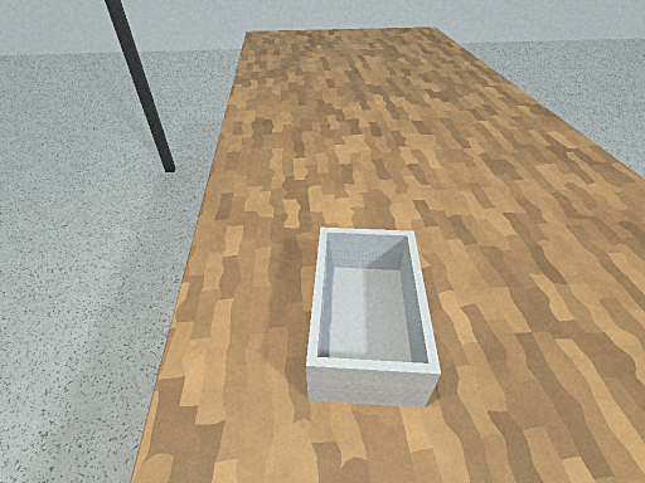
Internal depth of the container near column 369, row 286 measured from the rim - 5 centimeters
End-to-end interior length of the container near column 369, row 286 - 13 centimeters
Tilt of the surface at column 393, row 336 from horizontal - 0 degrees
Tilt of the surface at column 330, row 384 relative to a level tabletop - 90 degrees
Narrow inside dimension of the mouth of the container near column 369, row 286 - 8 centimeters
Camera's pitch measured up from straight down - 47 degrees
